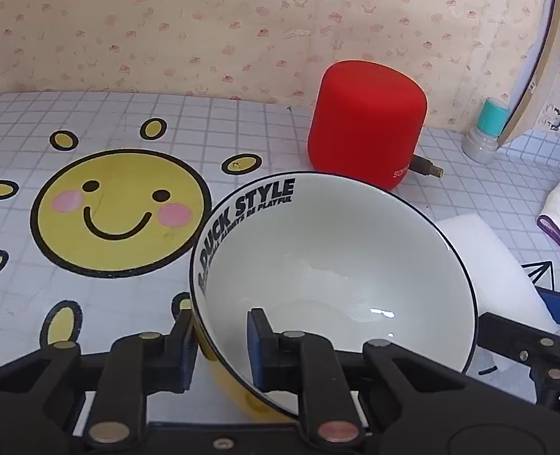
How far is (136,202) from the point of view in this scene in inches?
9.46

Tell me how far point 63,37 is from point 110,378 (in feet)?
1.117

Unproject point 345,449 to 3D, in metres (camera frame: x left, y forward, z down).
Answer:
(-0.012, 0.055, 0.036)

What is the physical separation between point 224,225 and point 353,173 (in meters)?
0.132

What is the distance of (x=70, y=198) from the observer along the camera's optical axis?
0.231 metres

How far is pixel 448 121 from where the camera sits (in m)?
0.390

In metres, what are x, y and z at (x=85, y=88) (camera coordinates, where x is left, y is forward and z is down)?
(0.189, 0.333, -0.140)

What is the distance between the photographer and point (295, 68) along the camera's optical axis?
1.116 feet

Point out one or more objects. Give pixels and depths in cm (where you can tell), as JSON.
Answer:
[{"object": "sponge", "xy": [492, 261]}, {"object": "yellow duck bowl", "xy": [330, 271], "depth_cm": 19.5}]

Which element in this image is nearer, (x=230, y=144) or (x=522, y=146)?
(x=230, y=144)

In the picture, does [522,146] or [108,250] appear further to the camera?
[522,146]

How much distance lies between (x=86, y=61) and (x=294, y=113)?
207 millimetres

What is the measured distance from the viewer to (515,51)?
320 mm

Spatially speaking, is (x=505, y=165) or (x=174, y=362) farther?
(x=505, y=165)

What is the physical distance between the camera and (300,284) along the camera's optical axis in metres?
0.191

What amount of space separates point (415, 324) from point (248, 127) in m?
0.222

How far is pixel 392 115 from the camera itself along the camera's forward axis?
233mm

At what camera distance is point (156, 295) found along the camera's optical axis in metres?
0.196
